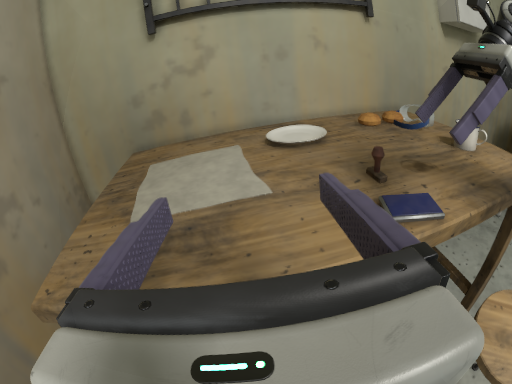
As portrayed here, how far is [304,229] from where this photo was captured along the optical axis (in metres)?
0.390

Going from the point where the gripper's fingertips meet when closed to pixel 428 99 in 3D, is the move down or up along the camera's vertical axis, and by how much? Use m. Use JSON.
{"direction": "up", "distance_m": 0.164}

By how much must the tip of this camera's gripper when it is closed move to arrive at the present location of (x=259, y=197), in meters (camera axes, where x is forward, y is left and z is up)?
(0.291, -0.017, -0.005)

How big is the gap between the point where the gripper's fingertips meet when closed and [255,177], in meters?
0.373

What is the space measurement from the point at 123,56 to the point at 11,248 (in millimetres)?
785

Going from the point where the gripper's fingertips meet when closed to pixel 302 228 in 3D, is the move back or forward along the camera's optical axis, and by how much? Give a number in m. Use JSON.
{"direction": "forward", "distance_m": 0.185}

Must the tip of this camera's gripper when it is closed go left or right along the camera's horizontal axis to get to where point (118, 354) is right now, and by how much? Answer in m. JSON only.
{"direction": "left", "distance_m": 0.026}

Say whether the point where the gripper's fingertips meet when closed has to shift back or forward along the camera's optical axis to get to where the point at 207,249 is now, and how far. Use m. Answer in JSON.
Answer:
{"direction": "forward", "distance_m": 0.170}

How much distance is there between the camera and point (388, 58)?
37.47 inches

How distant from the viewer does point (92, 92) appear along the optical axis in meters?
0.815

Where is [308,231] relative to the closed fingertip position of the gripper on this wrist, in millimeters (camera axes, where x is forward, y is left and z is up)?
(176, -92, -56)

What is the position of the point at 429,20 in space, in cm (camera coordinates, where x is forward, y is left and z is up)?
(86.9, -90.6, 89.6)

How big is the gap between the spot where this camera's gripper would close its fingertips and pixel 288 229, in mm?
206

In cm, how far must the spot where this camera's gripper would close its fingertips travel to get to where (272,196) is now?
29.0

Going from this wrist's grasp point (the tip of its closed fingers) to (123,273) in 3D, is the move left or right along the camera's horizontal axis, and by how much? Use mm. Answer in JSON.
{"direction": "left", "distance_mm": 60}

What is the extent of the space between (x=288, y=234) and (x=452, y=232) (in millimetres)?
301

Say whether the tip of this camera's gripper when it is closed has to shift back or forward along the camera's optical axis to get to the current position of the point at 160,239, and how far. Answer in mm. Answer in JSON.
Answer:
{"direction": "back", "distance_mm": 32}

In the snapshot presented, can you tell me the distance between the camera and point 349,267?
7.5 centimetres

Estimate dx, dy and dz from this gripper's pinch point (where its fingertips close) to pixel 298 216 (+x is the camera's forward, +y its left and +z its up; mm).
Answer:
(216, -83, -36)

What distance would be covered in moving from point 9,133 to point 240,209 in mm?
798
